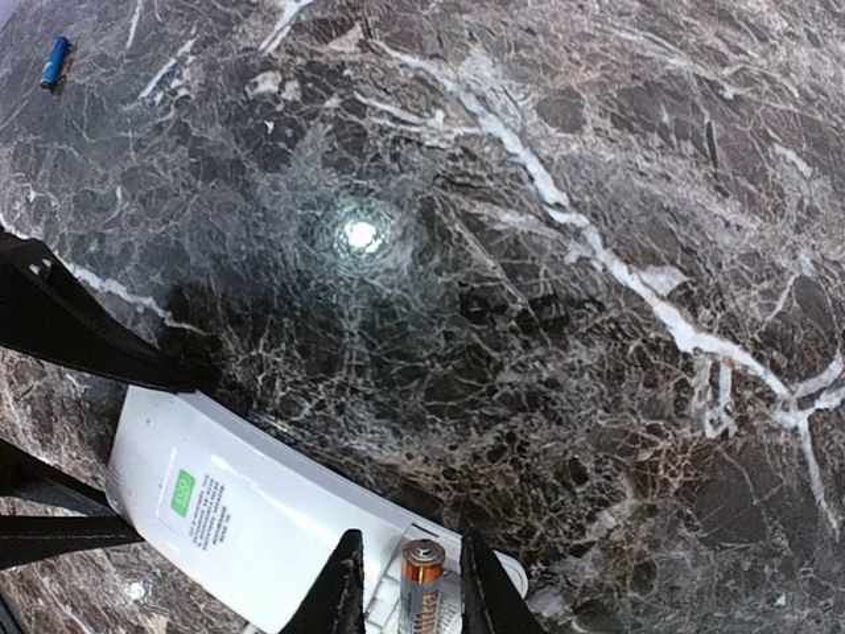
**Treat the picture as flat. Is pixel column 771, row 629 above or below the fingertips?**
Below.

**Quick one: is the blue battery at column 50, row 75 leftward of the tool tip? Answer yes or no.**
Yes.

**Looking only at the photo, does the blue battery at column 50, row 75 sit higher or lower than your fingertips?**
Higher.

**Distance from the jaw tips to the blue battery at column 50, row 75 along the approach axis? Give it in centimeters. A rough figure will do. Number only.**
19

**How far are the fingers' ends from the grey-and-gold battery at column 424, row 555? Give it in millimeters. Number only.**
4

